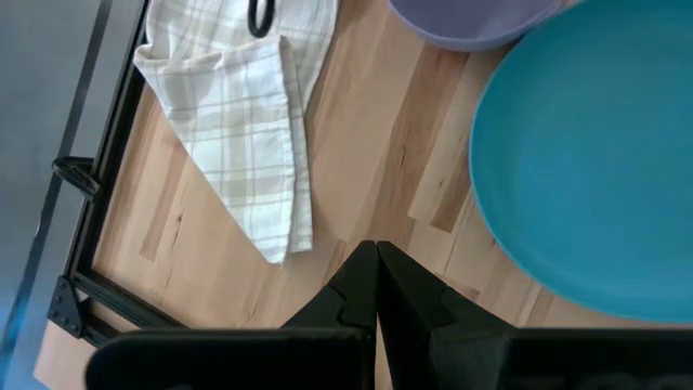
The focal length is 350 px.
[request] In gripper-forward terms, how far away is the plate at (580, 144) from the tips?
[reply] 20.1 cm along the approach axis.
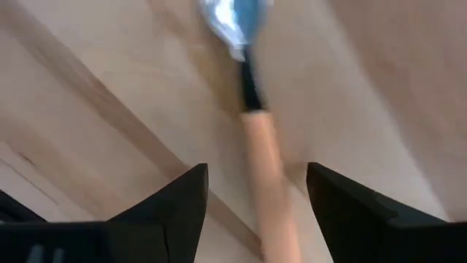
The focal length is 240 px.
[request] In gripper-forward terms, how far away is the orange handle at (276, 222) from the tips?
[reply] 0.6 cm along the approach axis.
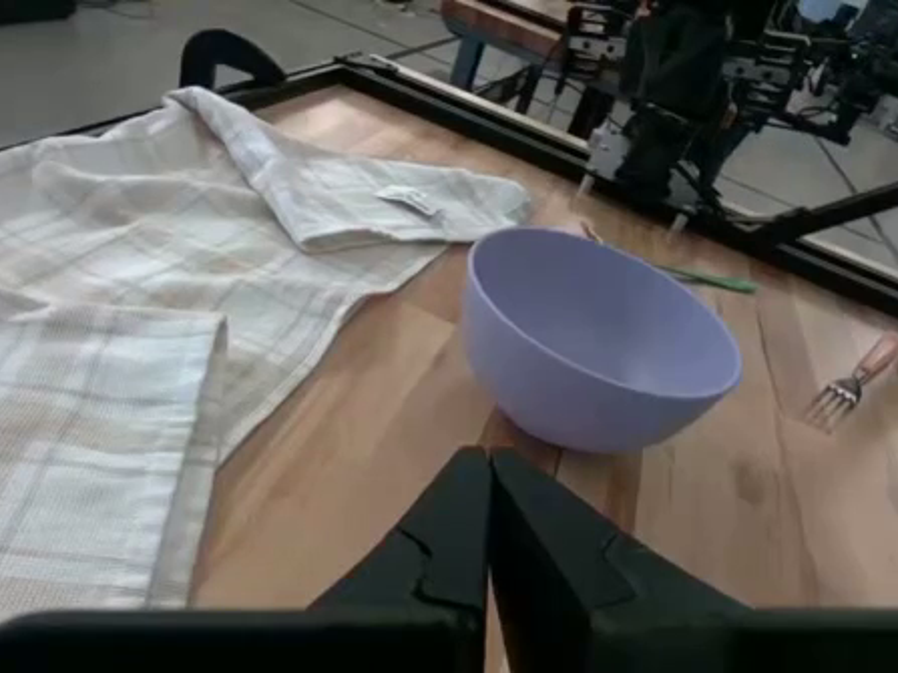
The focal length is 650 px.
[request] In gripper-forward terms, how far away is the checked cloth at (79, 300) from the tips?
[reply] 22.0 cm along the approach axis.
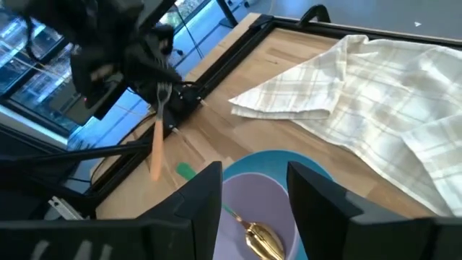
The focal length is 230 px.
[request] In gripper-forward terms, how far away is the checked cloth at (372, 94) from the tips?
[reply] 30.5 cm along the approach axis.
